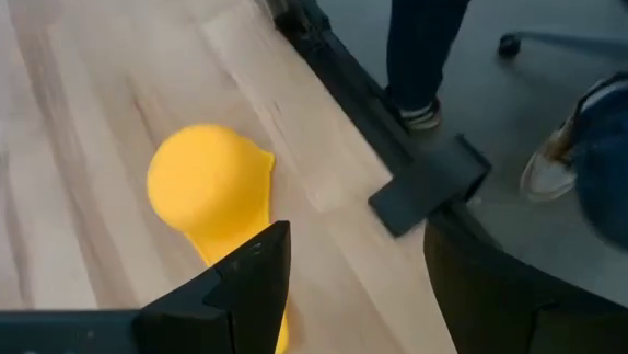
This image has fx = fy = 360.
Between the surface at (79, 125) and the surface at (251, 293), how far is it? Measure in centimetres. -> 25.4 centimetres or so.
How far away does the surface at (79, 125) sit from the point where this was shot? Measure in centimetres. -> The camera is 25.9 centimetres from the surface at (79, 125).
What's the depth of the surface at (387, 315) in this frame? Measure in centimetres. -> Looks like 16.6 centimetres.
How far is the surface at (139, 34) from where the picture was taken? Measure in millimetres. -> Looks like 272 millimetres.
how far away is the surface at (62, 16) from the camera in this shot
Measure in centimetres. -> Roughly 30.4 centimetres.
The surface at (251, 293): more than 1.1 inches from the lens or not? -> yep
